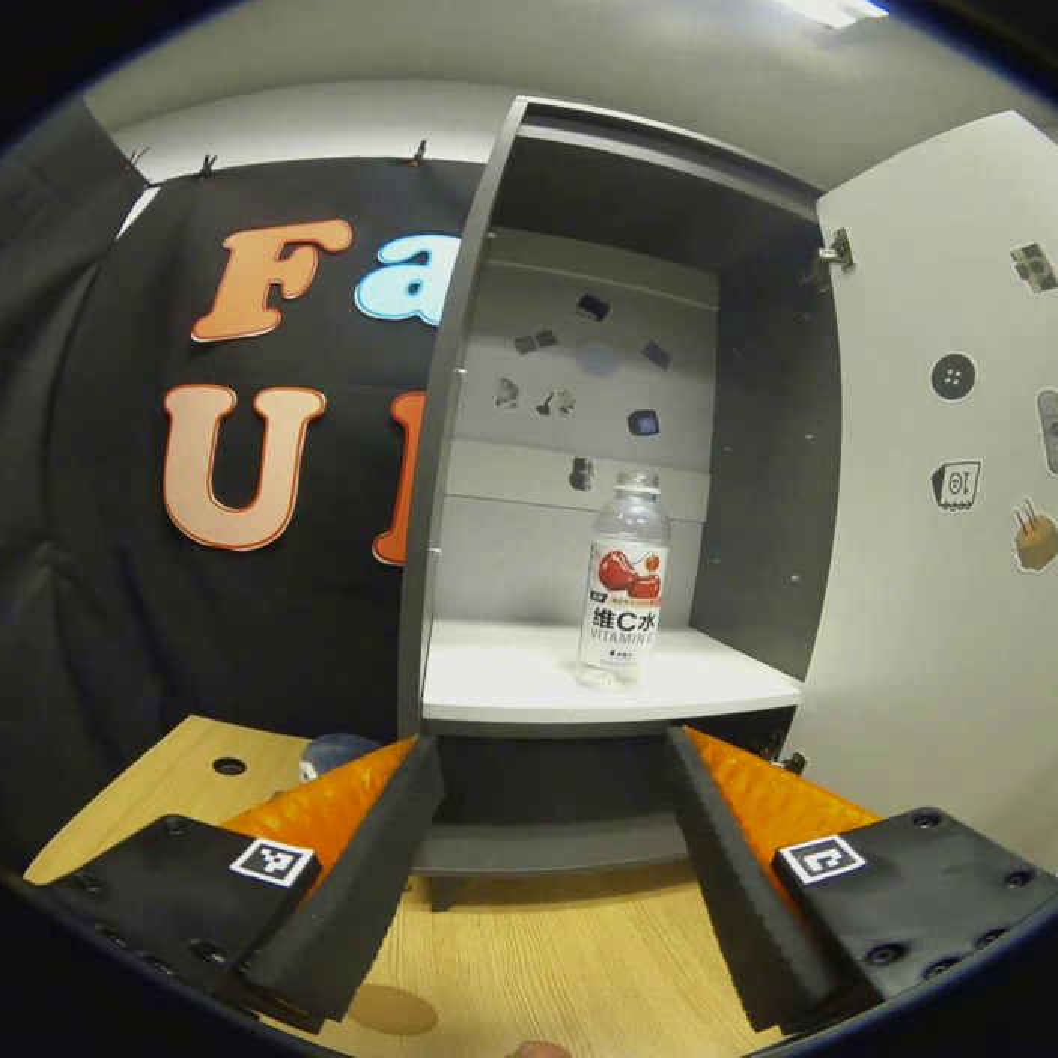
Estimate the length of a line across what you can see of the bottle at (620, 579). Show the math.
Actual size: about 2.6 cm
Edges: (588, 575), (662, 585)
Apparent size = sqrt((662 - 588)^2 + (585 - 575)^2) = 75 px
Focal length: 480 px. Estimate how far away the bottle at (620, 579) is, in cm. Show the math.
Distance = focal length * actual size / apparent size = 480 * 2.6 / 75 = 16.6 cm
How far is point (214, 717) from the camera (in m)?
0.300
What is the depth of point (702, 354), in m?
0.281
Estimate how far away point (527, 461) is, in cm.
26.4
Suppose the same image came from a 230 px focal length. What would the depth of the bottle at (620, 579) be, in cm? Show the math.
Distance = focal length * actual size / apparent size = 230 * 2.6 / 75 = 8.0 cm
